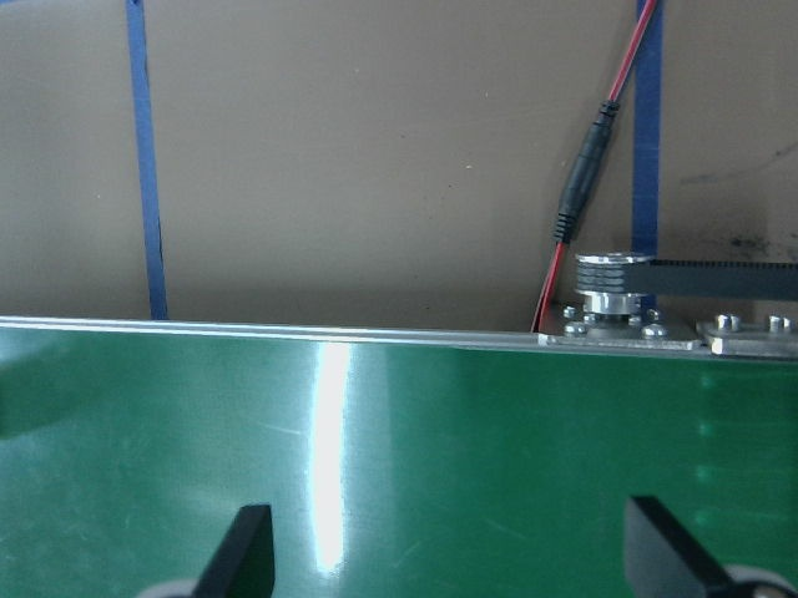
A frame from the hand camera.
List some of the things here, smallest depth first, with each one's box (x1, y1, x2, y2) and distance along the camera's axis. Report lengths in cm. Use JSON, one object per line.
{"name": "blue tape strip", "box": [632, 0, 665, 255], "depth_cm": 23.3}
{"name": "red cable black connector", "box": [531, 0, 657, 331], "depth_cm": 23.9}
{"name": "blue tape strip", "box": [125, 0, 168, 320], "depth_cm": 30.7}

